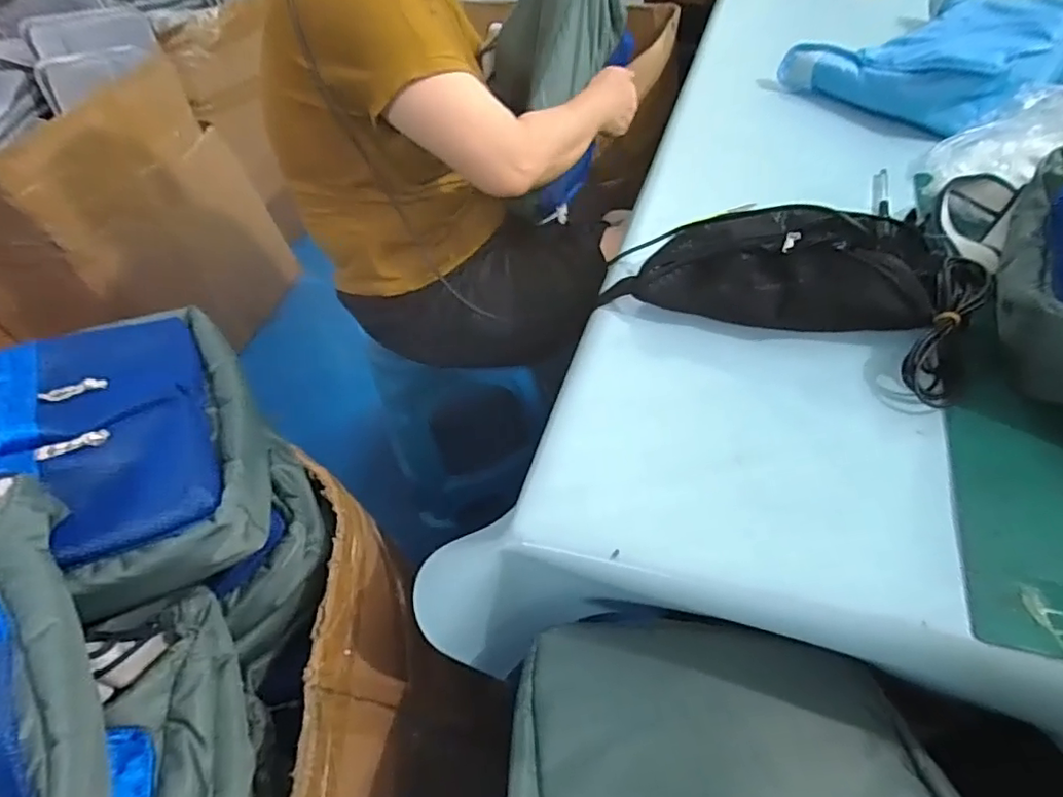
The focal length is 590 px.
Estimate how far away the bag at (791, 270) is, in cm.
59.3
